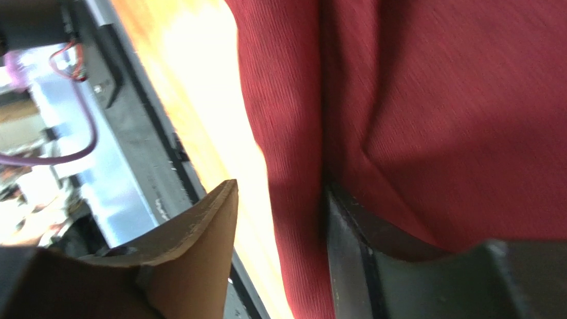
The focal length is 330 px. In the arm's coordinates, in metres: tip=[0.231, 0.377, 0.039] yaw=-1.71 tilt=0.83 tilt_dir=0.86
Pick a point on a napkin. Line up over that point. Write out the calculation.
Napkin: pixel (457, 80)
Where the gripper would land: (279, 186)
Error right in the image ~ 0.059 m
Error up in the image ~ 0.056 m
Image right, in the arm's axes = (cos(yaw), sin(yaw)) = (cos(-1.71), sin(-1.71)) = (-0.139, -0.990)
Image up, in the arm's axes = (-sin(yaw), cos(yaw)) = (0.990, -0.139)
Move = error right * image right + error up * image up = 0.059 * (-0.139, -0.990) + 0.056 * (0.990, -0.139) = (0.047, -0.066) m
Goal = tip + move = (0.231, 0.377) + (0.047, -0.066) = (0.278, 0.311) m
Distance to move = sqrt(0.047**2 + (-0.066)**2) = 0.081 m
Lined up before moving (within 0.02 m)? 0.081 >= 0.02, so no
